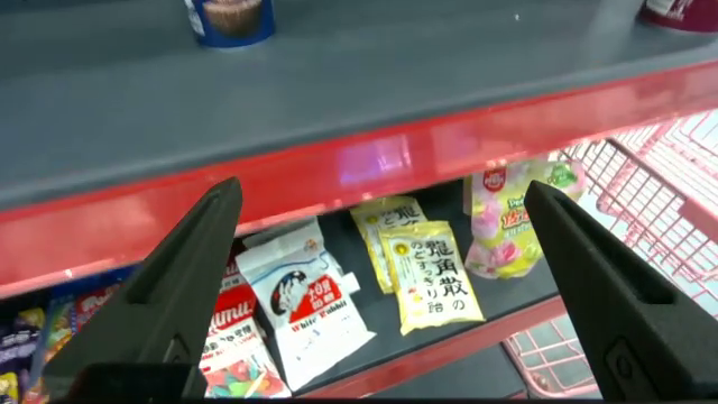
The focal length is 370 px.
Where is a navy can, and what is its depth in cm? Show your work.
Pixel: (232, 23)
Edges: (191, 24), (274, 24)
Size in the image = 274 - 191 = 83 px
Physical size: about 6.5 cm
Distance = focal length * physical size / size in the image = 370 * 6.5 / 83 = 29.0 cm
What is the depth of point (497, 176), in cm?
53.1
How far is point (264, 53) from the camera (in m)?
0.287
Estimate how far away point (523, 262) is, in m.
0.609
